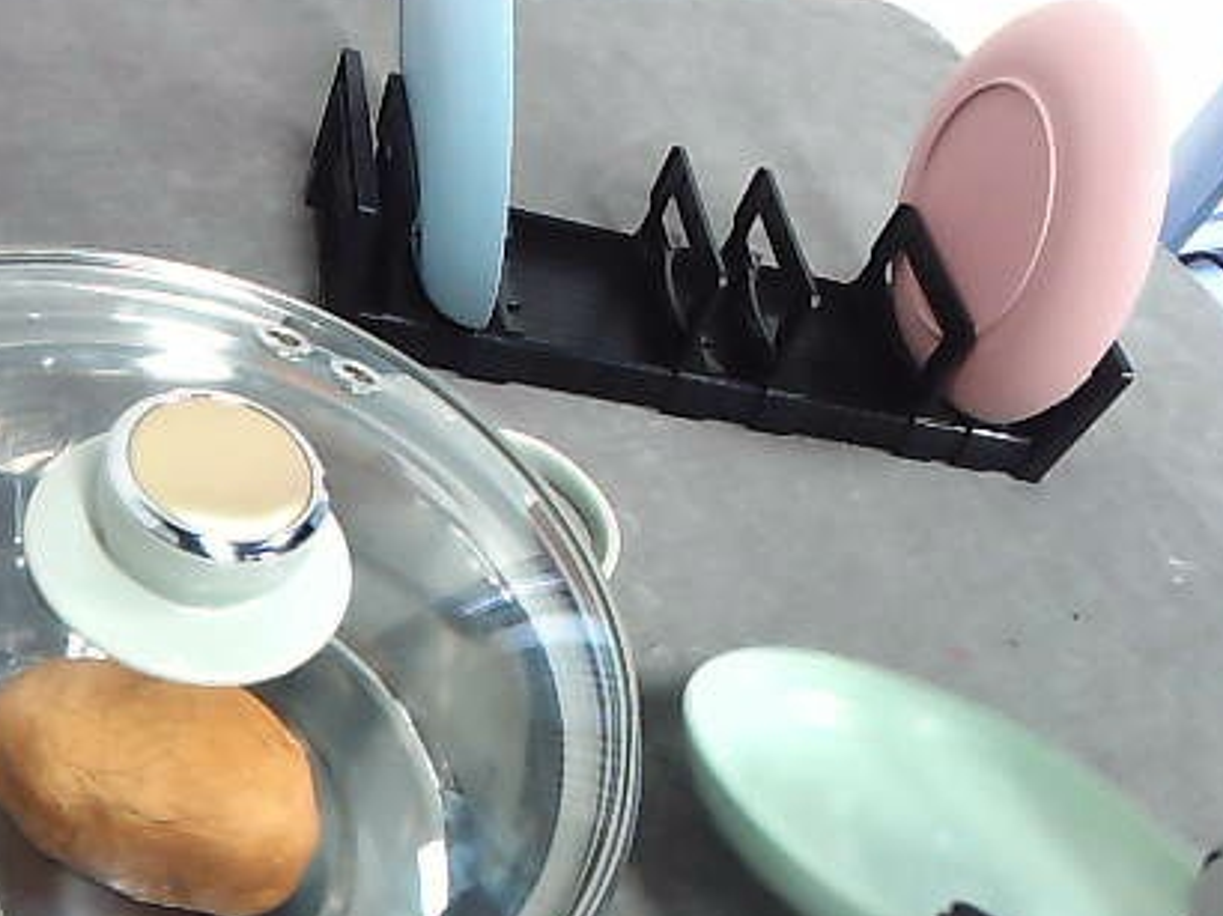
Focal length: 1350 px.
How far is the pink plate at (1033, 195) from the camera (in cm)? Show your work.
Physical size ≈ 19.7 cm
Edges: (973, 420), (1085, 2)
Size in the image = √((1085 - 973)² + (420 - 2)²) = 433 px
Depth = focal length × physical size / size in the image = 1350 × 19.7 / 433 = 61.4 cm
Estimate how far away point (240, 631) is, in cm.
28.7
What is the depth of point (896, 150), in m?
0.939
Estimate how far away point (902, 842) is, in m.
0.522
